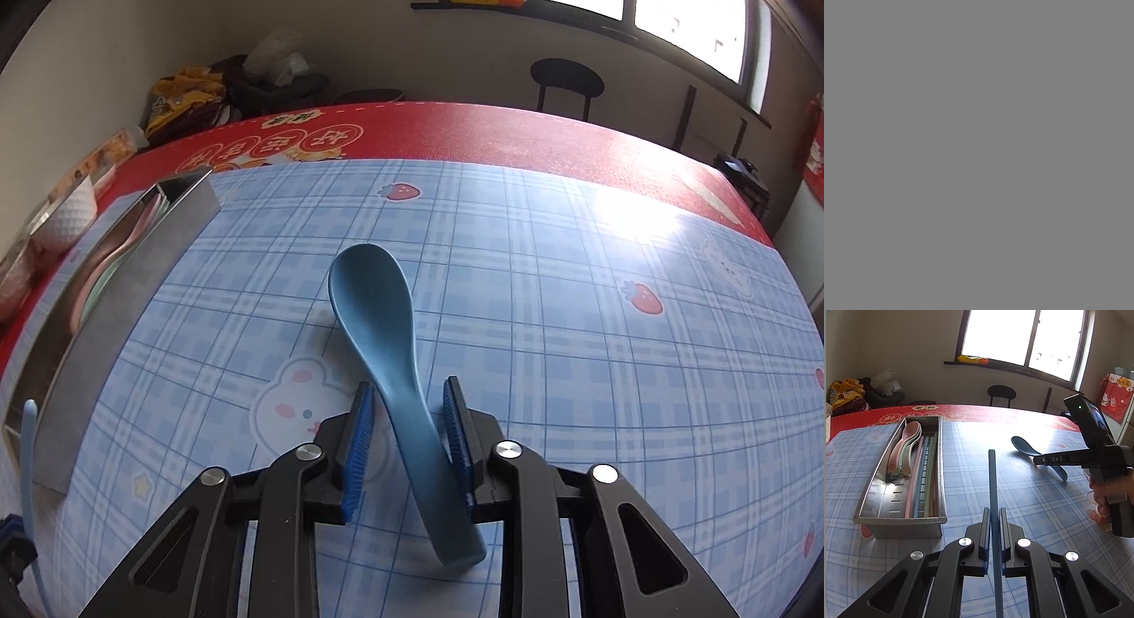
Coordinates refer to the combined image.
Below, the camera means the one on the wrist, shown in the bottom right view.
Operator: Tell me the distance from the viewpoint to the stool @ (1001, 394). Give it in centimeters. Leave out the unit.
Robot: 122.4
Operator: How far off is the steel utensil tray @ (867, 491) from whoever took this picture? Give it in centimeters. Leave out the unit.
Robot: 13.9
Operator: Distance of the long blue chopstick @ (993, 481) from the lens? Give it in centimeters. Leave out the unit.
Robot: 12.3
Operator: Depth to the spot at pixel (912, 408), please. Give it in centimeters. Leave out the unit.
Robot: 52.1
